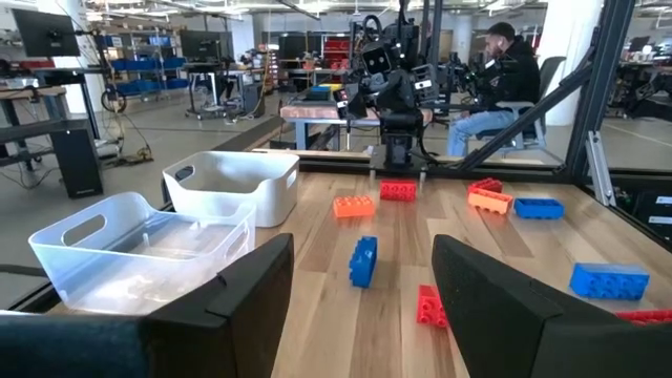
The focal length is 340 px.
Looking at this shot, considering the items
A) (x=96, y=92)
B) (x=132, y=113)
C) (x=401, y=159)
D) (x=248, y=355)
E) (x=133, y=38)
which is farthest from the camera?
(x=132, y=113)

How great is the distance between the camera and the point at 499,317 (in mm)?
74

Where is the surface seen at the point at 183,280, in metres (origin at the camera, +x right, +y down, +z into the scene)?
(-0.137, 0.079, 0.299)

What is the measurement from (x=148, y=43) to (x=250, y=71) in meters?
1.30

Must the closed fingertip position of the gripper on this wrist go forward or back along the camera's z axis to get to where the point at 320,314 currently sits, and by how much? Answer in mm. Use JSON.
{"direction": "forward", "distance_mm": 231}

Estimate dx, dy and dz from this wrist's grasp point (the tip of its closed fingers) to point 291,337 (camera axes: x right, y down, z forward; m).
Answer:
(-0.053, 0.115, 0.203)

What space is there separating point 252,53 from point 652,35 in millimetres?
4605

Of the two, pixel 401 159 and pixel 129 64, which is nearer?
pixel 401 159

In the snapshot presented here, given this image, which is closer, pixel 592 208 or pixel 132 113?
pixel 592 208

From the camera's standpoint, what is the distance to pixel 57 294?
1.163 feet

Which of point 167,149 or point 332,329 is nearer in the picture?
point 332,329

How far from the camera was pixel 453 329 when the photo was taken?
0.09 meters

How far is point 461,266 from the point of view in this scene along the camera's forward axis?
8.8 centimetres

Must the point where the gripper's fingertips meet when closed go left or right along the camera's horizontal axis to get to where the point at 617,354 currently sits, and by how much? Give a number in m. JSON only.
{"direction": "right", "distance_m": 0.029}

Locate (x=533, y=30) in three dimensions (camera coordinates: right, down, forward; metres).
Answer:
(2.238, -1.842, 3.852)

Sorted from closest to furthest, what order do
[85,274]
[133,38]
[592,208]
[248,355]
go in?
1. [248,355]
2. [85,274]
3. [592,208]
4. [133,38]

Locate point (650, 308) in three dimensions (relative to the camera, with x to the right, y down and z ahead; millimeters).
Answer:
(320, 119, 345)

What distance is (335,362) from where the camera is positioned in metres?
0.29

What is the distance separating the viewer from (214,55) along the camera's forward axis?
433.7 cm

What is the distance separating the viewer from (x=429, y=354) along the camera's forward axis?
0.966ft

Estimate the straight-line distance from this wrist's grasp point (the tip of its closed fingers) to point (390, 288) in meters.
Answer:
0.29

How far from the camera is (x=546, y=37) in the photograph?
11.936ft

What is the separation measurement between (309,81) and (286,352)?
4.44 meters

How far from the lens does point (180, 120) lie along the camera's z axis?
484.8cm

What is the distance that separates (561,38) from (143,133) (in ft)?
16.42

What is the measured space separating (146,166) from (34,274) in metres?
1.83

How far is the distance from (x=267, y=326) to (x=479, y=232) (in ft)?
1.57
